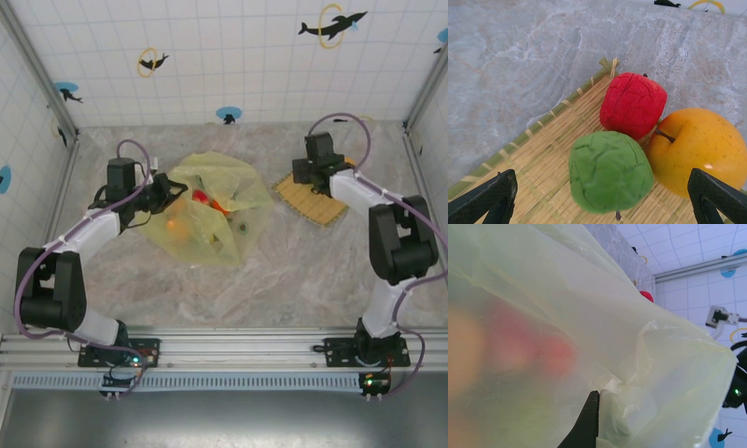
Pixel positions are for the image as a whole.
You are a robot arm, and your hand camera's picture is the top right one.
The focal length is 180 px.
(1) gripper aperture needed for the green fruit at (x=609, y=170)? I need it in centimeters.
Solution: 6.2 centimeters.
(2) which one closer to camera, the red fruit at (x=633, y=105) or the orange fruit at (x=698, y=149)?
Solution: The orange fruit.
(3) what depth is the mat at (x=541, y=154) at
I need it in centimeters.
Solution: 18.2 centimeters.
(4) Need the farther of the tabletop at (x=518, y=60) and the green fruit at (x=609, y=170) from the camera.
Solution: The tabletop.
